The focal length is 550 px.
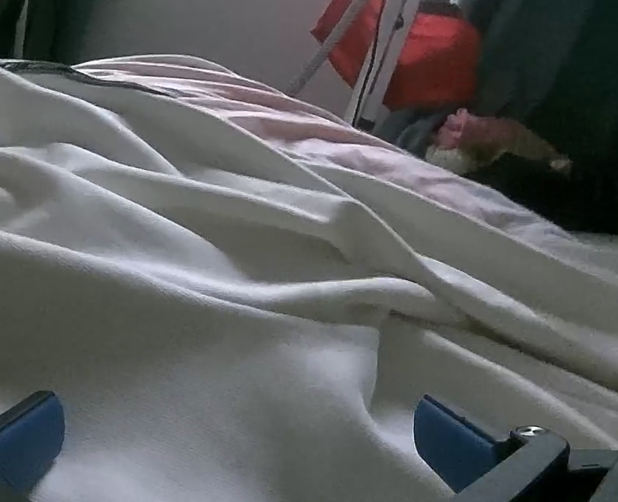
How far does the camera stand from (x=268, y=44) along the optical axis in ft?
5.20

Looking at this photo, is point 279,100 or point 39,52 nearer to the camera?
point 279,100

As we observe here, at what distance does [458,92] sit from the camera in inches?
50.72

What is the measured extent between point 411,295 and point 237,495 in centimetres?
13.8

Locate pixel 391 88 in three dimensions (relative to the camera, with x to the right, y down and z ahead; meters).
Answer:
(0.205, -0.392, 1.280)

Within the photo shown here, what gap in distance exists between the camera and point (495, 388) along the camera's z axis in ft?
0.81

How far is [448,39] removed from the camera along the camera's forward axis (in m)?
1.22

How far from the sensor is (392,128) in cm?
145.8

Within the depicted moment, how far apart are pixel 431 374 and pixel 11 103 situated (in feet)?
0.94

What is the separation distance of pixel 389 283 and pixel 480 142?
46.31 inches

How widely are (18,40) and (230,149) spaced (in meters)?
1.46

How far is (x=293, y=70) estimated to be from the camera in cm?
160.5

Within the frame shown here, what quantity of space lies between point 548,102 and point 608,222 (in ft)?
1.54

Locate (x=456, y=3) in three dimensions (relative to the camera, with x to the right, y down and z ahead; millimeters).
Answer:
(429, -694, 1403)

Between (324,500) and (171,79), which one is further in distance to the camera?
(171,79)

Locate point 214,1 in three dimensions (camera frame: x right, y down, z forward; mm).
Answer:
(-276, -774, 1556)

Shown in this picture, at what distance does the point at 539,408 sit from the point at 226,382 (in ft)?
0.50

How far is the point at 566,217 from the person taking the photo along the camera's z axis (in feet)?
3.69

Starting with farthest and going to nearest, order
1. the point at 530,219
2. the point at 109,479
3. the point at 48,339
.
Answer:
1. the point at 530,219
2. the point at 48,339
3. the point at 109,479

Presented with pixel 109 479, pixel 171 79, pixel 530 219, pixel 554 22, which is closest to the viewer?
pixel 109 479

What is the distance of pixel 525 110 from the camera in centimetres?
149.5

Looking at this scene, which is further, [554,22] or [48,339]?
[554,22]

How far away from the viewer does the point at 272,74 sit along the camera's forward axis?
1.62 m
